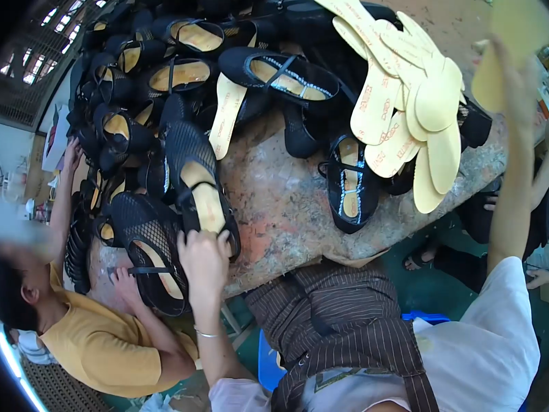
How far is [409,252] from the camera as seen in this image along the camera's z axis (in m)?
0.913

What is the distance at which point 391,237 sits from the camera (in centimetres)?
35.9

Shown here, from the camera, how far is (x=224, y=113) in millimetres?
386

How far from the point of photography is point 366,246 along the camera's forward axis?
0.369 m

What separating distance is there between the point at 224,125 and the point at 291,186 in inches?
7.14

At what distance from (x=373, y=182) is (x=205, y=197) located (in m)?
0.319

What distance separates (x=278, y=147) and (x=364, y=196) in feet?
0.669

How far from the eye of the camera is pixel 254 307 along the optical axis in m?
0.510

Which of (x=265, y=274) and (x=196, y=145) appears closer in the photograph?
(x=196, y=145)

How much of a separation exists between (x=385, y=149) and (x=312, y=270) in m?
0.357

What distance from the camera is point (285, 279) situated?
510mm

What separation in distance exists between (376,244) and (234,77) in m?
0.412

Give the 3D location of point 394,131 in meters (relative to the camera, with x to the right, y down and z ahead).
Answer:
(0.156, -0.100, 0.235)

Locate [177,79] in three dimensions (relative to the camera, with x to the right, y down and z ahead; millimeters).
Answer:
(-239, -301, 402)

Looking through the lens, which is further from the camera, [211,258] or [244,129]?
[244,129]

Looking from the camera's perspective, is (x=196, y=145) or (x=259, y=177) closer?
(x=196, y=145)

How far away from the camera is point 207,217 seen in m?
0.397

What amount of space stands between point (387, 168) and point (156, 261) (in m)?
0.410

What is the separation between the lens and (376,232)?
1.207ft

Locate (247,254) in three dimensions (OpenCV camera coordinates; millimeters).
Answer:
(-60, 105, 448)

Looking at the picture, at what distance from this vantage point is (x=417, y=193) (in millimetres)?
241
